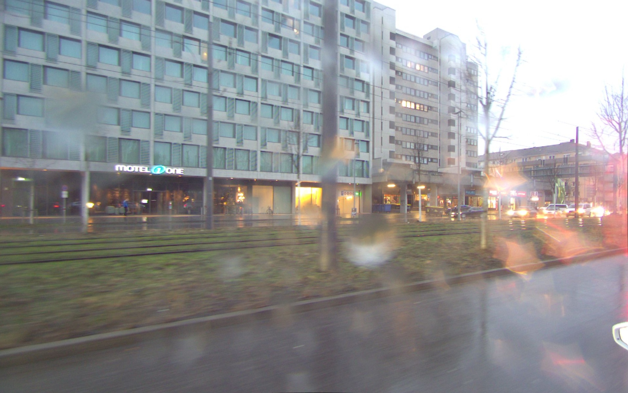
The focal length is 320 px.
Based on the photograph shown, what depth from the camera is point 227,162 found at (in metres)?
37.0

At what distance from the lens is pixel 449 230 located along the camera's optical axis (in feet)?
46.6

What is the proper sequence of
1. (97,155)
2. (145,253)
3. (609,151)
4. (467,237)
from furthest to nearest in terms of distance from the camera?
(97,155) > (609,151) > (467,237) > (145,253)

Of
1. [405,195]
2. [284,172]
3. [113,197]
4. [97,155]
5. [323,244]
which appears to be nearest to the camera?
[323,244]

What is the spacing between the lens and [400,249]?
340 inches

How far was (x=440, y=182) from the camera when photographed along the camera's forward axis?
5421 cm

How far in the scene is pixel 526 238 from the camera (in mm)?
11598

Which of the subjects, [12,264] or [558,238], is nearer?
[12,264]

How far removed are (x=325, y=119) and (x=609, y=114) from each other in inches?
604

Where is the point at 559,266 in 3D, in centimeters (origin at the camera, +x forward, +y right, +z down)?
(731, 552, 146)

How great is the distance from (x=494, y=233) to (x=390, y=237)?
16.8 ft

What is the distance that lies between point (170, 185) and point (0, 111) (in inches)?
579

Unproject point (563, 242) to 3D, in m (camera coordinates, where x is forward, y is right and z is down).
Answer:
(9.99, 7.65, 1.31)

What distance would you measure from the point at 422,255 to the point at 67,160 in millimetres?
33717

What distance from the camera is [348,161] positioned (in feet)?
159

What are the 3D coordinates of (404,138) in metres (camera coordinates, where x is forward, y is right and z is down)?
(67.53, 18.38, -12.16)

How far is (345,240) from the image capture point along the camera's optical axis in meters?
9.99

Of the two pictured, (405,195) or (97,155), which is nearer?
(97,155)

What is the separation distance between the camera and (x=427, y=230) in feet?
44.7

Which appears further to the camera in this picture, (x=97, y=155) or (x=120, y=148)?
(x=120, y=148)

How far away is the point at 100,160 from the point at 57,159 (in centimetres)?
321

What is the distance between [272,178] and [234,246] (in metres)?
33.9

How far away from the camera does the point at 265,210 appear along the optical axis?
1636 inches
